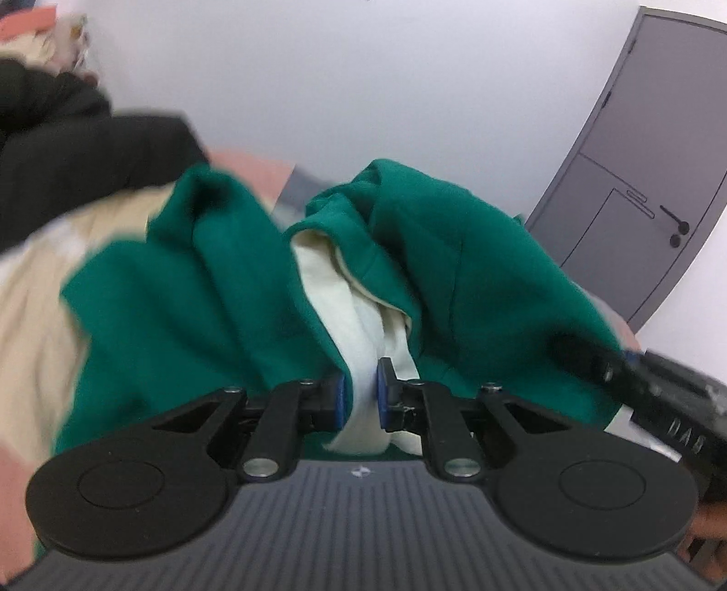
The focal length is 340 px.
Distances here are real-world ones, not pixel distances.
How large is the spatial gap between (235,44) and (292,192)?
114.2 cm

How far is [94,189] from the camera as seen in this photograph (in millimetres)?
298

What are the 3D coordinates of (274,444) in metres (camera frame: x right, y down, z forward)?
(-0.019, 0.032, 0.068)

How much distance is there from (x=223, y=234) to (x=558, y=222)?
179.5 cm

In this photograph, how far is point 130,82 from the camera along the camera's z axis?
1069mm

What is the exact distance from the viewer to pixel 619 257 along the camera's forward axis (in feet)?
3.840

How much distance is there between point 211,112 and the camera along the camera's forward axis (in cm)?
125.9

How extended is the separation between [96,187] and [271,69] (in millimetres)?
1208

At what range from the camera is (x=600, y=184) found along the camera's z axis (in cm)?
130.7

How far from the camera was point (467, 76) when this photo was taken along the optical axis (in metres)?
1.260

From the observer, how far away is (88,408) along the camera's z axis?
161 millimetres

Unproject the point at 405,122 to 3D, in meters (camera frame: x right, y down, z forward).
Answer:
(0.189, -0.775, 1.393)

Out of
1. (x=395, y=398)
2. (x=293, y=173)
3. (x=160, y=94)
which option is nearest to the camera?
(x=395, y=398)

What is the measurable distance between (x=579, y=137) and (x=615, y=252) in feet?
2.360

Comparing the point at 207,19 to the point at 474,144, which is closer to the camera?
the point at 207,19

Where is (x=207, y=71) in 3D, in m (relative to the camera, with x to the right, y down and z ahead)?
(-0.674, -0.966, 1.133)

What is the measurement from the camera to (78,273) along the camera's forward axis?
0.186 meters

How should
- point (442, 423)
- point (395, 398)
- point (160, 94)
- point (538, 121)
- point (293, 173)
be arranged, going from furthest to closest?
point (538, 121) > point (160, 94) > point (293, 173) > point (395, 398) > point (442, 423)

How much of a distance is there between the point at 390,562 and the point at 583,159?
6.425 feet

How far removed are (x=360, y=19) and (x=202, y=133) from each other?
86.1 centimetres

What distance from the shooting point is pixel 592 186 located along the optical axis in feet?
4.463

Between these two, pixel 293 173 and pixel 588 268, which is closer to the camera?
pixel 293 173
